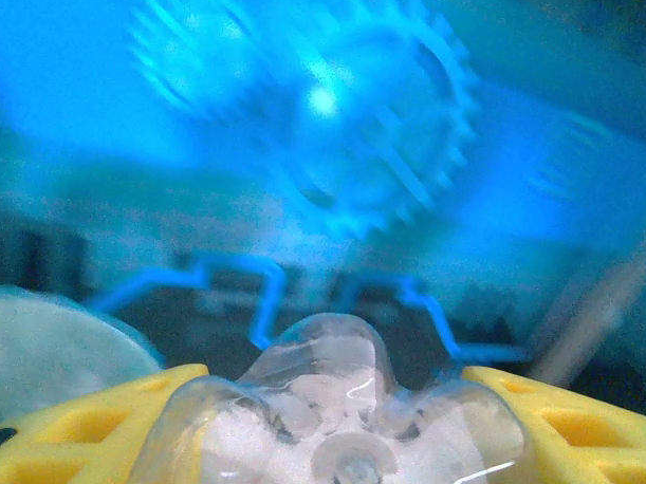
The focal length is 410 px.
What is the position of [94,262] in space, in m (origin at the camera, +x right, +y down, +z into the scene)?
(-0.261, 0.024, 0.470)

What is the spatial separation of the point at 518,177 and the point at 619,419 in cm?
59.7

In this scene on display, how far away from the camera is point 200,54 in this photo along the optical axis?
15.65 inches

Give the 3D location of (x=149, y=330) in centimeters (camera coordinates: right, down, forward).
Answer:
(-22.6, 11.5, 53.8)

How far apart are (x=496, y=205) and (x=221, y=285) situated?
41.6 cm

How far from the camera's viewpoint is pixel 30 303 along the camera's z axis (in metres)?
0.342

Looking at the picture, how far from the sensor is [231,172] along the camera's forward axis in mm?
467

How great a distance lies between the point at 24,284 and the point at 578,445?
1.773 feet

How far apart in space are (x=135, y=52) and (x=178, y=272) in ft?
0.820

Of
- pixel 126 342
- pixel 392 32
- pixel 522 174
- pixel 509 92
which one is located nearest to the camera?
pixel 126 342

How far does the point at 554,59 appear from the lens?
20.39 inches

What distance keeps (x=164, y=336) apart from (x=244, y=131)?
295 millimetres

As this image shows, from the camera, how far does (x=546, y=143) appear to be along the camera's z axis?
1.912ft

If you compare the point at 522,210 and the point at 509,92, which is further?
the point at 522,210

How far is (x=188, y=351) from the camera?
1.887ft

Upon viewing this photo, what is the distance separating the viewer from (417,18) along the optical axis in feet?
1.449

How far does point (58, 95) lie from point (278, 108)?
0.209 meters

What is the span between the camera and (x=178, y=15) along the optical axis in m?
0.376

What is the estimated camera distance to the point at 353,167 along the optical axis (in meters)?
0.512

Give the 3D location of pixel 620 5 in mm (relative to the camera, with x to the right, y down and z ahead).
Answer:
(373, -297, 506)

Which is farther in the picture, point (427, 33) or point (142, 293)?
point (142, 293)

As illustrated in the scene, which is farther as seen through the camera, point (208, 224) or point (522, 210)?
point (522, 210)

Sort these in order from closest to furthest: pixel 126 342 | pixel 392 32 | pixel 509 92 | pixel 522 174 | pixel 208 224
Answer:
pixel 126 342 < pixel 392 32 < pixel 208 224 < pixel 509 92 < pixel 522 174
